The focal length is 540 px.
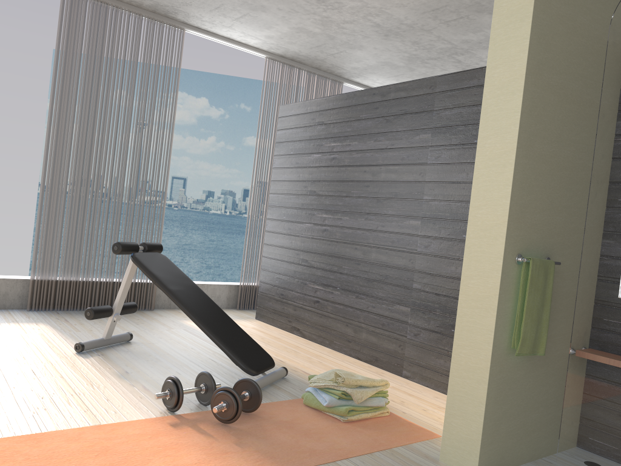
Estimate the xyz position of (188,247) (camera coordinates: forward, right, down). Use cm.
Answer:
(3391, -767, 90)

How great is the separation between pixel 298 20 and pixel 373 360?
2958 mm

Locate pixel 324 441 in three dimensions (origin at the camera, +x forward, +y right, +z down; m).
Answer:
(2.51, 0.07, 0.97)

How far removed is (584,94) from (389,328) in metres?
2.06

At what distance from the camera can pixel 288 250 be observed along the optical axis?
5016mm

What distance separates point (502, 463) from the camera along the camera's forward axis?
94.6 inches

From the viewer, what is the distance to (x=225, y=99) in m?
33.9

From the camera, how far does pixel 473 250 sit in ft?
7.86

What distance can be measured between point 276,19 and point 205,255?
30151 mm

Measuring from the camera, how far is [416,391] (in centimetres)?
351

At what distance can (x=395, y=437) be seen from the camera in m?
2.66

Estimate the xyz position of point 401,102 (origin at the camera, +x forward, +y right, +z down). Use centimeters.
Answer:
(403, 68, -98)

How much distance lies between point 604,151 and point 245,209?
32.7 m

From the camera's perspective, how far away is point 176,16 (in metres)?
4.97

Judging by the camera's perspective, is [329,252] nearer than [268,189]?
Yes

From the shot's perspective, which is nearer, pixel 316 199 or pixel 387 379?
pixel 387 379

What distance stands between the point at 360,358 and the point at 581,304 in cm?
232

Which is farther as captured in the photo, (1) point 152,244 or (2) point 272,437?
(1) point 152,244

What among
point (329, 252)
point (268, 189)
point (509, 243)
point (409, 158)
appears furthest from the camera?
point (268, 189)

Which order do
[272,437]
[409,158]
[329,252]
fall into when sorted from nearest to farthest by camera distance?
[272,437] → [409,158] → [329,252]

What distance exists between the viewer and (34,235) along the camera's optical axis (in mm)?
32690

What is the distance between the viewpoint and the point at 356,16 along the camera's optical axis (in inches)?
176

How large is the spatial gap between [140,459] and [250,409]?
2.34 ft
